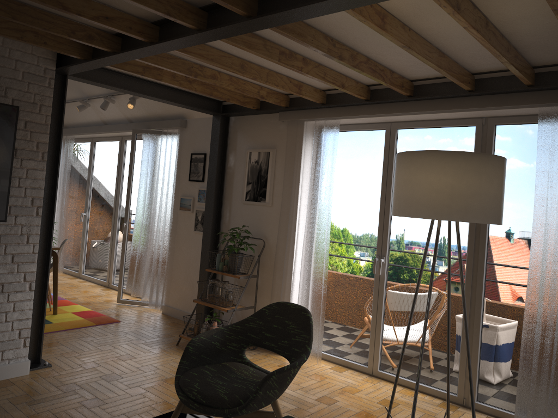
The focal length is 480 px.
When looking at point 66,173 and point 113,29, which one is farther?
point 66,173

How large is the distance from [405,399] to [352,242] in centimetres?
139

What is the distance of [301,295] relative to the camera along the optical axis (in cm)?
440

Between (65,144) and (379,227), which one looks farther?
(65,144)

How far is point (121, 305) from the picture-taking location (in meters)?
6.11

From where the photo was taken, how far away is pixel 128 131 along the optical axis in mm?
6669

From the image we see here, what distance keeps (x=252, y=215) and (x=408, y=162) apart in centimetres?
314

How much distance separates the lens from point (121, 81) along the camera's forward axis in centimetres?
435

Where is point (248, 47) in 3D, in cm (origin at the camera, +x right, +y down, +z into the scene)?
(-19, -86, 296)

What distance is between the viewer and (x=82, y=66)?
359 cm

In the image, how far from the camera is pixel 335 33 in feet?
9.52

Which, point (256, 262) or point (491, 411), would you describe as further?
point (256, 262)

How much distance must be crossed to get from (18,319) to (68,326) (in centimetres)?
141

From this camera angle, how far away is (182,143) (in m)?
5.87

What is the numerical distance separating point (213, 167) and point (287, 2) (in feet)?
10.0

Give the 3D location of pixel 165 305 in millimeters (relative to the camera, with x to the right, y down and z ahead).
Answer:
(-1351, 1400, 5767)

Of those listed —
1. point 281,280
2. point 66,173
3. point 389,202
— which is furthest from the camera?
point 66,173

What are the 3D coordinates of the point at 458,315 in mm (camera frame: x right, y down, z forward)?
(1414, 1008, 3814)

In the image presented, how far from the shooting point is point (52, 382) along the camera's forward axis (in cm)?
355

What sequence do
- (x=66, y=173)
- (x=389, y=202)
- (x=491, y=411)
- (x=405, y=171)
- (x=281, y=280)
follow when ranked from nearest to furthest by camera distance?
1. (x=405, y=171)
2. (x=491, y=411)
3. (x=389, y=202)
4. (x=281, y=280)
5. (x=66, y=173)

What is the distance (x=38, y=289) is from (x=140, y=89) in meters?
1.95

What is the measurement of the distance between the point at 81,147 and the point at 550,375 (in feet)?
23.9

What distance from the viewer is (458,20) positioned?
7.45 ft
